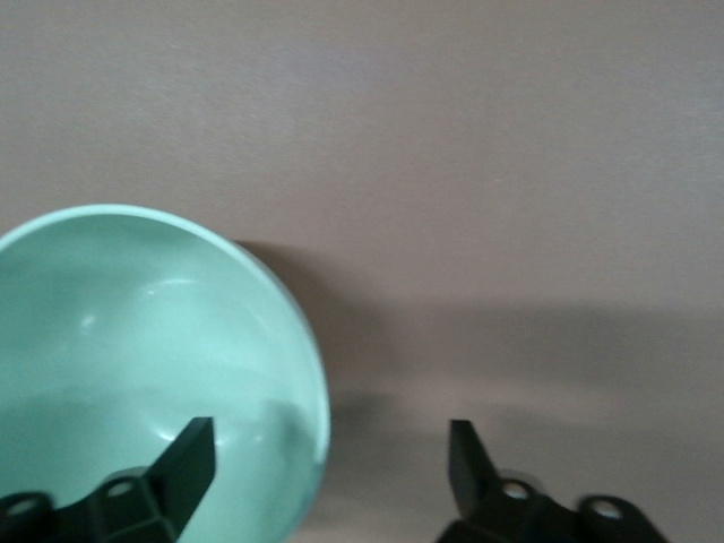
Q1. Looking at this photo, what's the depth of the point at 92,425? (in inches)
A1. 7.5 in.

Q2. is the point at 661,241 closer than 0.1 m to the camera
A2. No.

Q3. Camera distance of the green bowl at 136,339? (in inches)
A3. 7.7 in.

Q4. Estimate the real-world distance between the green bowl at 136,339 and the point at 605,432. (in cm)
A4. 21.0 cm.

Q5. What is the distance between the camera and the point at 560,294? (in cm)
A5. 18.1 cm.

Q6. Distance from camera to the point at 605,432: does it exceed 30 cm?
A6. No.

